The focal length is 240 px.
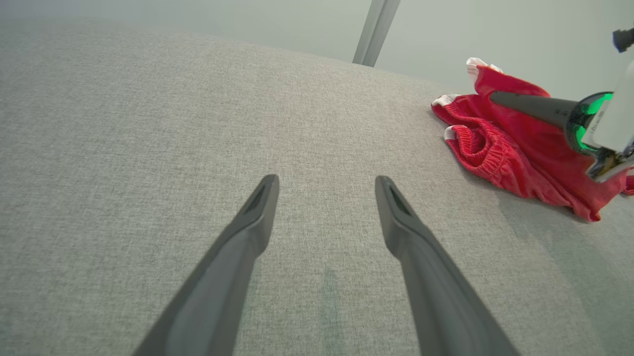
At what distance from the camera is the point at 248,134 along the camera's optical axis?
207mm

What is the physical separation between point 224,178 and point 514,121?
0.881 feet

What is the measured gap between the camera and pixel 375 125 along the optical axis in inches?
10.19

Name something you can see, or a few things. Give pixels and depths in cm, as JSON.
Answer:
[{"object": "cloth", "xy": [500, 153], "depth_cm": 21.5}]

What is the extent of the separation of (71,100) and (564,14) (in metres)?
1.08

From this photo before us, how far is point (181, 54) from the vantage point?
28.1 cm

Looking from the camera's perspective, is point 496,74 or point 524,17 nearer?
point 496,74

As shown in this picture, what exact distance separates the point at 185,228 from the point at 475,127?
0.28 metres

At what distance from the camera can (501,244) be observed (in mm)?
192

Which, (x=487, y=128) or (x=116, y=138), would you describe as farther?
(x=487, y=128)

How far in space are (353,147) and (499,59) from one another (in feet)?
2.62

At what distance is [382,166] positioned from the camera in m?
0.22

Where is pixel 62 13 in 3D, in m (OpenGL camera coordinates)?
(-0.627, 0.384, -0.548)

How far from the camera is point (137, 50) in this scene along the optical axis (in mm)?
267

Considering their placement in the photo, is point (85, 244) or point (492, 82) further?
point (492, 82)

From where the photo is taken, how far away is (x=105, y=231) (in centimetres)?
13.2

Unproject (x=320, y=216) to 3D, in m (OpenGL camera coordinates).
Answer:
(0.003, -0.033, -0.170)

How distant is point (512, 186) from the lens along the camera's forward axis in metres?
0.22
